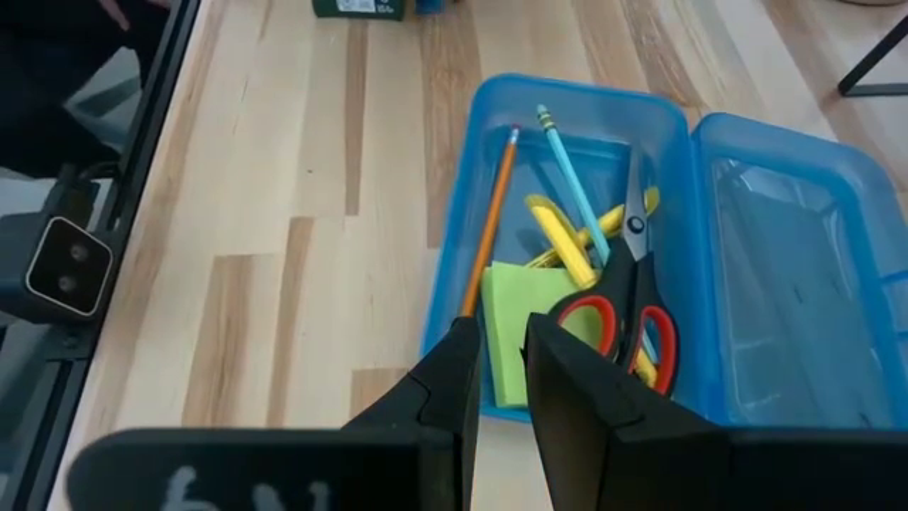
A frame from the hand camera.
To reach the red-handled scissors near (622, 297), the hand has to go right.
The orange pencil near (484, 253) sits 7.0 inches from the gripper's fingertips.
Straight-line range from the fingertips to the teal pen near (600, 243): 7.2 inches.
